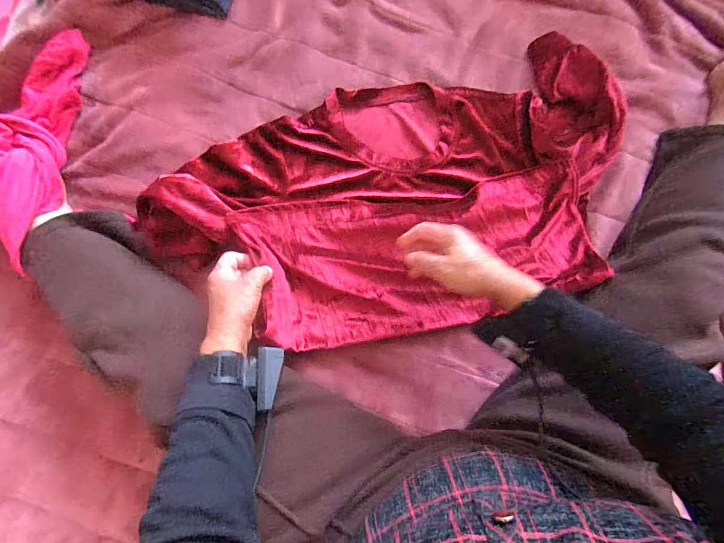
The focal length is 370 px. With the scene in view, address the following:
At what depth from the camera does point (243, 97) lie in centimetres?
55.8

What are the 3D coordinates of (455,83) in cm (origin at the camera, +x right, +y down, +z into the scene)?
(14.7, -29.6, 57.7)

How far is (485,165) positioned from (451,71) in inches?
6.45

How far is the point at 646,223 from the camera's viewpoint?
1.702 feet

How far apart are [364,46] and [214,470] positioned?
592 millimetres

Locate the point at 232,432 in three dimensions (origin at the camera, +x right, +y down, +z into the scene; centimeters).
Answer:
(-12.3, 15.3, 34.9)

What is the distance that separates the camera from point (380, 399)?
1.744ft

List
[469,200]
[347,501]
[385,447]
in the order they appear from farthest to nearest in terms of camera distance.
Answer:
1. [469,200]
2. [385,447]
3. [347,501]

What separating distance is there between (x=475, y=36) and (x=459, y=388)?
1.787 feet

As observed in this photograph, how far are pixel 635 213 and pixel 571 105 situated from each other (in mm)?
187

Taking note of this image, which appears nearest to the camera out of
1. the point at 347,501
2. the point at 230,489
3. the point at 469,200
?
the point at 230,489

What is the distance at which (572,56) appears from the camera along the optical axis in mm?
529

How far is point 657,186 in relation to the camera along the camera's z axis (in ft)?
1.772

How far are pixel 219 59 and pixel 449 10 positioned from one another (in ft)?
1.198

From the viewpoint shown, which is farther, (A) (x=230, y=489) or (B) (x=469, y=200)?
(B) (x=469, y=200)

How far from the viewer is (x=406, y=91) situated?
0.557m

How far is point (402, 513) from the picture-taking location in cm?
34.4

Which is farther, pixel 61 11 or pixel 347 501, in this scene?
pixel 61 11

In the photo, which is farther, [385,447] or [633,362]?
[385,447]

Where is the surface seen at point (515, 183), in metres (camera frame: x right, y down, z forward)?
(0.228, -0.130, 0.543)

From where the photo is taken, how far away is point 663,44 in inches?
22.39

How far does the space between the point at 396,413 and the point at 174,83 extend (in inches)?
23.38

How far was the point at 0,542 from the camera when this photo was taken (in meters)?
0.510
